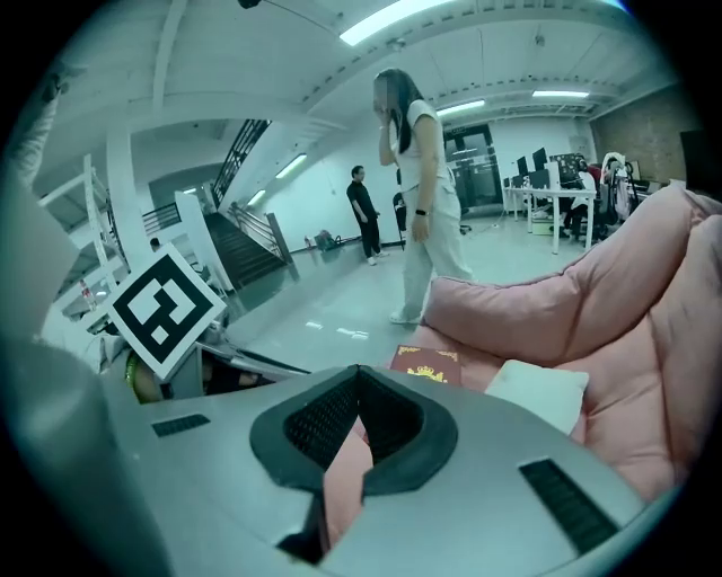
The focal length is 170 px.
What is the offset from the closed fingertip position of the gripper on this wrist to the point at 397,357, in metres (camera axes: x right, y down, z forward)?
(0.100, 0.134, 0.307)

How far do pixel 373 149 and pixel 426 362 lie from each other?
3584 mm

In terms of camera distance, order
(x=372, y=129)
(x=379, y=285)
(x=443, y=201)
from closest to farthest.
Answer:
(x=443, y=201), (x=379, y=285), (x=372, y=129)

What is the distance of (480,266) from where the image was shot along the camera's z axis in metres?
1.655

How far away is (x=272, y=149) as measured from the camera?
2.805 m

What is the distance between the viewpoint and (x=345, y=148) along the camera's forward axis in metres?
2.892

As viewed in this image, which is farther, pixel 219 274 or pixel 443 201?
pixel 219 274

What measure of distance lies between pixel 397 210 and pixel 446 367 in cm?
271.0

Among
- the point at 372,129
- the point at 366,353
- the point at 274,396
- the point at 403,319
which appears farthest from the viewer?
the point at 372,129

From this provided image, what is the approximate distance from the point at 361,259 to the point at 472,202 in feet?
11.262

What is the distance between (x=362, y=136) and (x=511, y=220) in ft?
11.519

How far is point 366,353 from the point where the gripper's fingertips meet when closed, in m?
1.078

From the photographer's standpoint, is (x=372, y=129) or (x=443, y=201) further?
(x=372, y=129)

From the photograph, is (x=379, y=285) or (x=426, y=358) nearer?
(x=426, y=358)

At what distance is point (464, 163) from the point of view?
3.460m

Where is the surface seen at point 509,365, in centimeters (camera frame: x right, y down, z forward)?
(31.8, 17.3, 27.7)

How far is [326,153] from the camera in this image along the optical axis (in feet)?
10.245

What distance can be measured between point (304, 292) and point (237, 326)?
0.927 meters

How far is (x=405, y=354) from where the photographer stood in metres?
0.417

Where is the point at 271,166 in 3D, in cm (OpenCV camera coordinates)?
(-223.0, -295.6, 341.6)

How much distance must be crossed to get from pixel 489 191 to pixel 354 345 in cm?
495.2

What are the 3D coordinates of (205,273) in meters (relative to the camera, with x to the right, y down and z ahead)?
(-3.187, -0.248, 2.768)

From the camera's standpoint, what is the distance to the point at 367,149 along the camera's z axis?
2736mm

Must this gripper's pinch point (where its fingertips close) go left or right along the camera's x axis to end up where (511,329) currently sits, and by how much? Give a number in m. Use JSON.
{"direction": "right", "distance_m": 0.342}

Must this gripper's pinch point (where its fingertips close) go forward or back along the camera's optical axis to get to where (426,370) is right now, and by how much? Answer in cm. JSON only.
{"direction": "forward", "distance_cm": 25.3}

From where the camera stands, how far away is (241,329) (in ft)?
5.193

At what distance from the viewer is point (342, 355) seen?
114.7 cm
